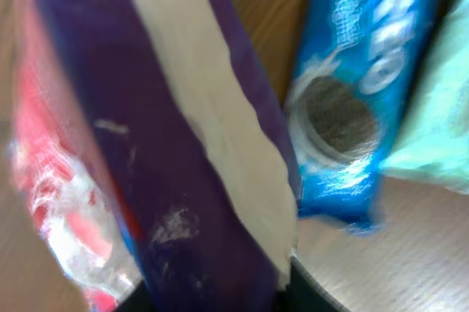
Forward gap along the gripper's axis between gripper tips and the blue packet at [364, 34]? A rough figure will do. Write numbers in words.
eighty-nine millimetres
Where is the blue packet at [364, 34] left-right relative to the gripper fingers, and how far? A rough figure will do. Write numbers in words.
right seventy-six millimetres
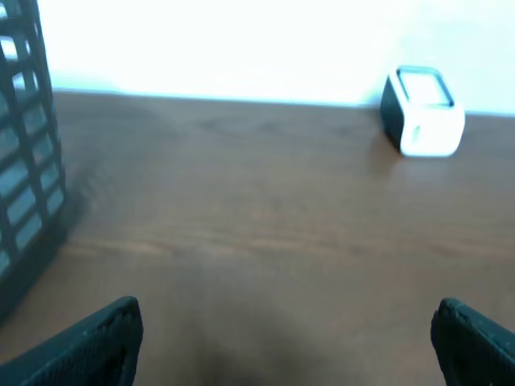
Forward gap along the gripper's axis between gripper tips and the grey lattice basket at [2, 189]? A rough figure will do. Write numbers in words.
one hundred sixteen millimetres
Where is the grey lattice basket left-right relative to the gripper fingers, and how far? A rough figure will do. Write numbers in words.
left one hundred seventy millimetres
